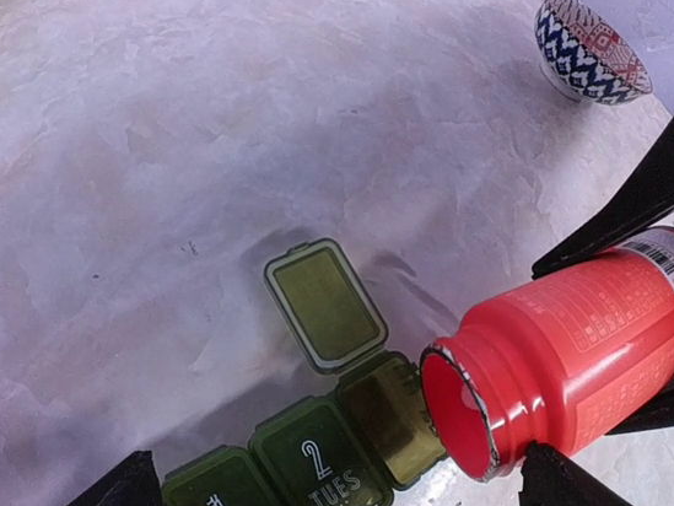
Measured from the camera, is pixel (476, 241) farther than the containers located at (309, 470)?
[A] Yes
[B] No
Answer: A
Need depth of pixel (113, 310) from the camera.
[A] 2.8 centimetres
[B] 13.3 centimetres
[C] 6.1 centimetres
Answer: B
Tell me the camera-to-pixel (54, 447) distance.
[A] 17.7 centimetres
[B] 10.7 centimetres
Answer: B
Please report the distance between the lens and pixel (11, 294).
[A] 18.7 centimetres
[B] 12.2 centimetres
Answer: B
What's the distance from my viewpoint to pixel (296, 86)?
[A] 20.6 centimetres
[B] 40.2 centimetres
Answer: A
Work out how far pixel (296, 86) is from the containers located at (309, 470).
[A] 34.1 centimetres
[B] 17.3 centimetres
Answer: B
